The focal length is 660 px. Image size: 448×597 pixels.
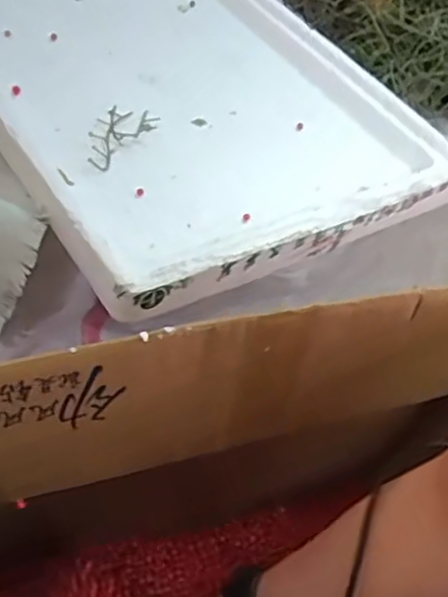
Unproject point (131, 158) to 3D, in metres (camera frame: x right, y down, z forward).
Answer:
(-0.093, -0.141, 0.659)

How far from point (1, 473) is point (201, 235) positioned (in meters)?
0.293

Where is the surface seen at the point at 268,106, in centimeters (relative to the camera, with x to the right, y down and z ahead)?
(5.2, -22.6, 77.8)

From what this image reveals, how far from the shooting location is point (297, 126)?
764 millimetres

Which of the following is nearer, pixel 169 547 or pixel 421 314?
pixel 421 314

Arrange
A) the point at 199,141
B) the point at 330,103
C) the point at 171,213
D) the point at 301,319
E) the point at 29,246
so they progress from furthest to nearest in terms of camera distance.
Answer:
the point at 330,103 > the point at 199,141 > the point at 171,213 > the point at 29,246 > the point at 301,319

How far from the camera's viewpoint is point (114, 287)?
513 mm

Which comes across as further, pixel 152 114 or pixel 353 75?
pixel 353 75

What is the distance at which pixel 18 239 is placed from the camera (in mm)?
561

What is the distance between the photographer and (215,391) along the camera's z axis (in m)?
0.422

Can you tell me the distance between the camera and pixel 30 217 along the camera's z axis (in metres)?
0.576

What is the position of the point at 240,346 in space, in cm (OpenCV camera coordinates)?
(1.0, 2.9, 40.6)

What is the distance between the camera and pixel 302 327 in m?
0.423

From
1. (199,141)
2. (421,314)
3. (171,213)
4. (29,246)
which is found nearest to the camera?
(421,314)

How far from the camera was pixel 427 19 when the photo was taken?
0.886m

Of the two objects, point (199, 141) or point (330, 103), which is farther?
point (330, 103)

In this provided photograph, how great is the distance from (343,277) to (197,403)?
0.569 m

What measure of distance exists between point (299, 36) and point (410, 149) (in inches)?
9.18

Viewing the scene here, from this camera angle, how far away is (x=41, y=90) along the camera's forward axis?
2.581ft

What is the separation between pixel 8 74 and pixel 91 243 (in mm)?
339

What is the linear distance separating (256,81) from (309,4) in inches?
10.91

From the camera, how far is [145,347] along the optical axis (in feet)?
1.229

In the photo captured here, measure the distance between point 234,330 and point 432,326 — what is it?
0.536ft
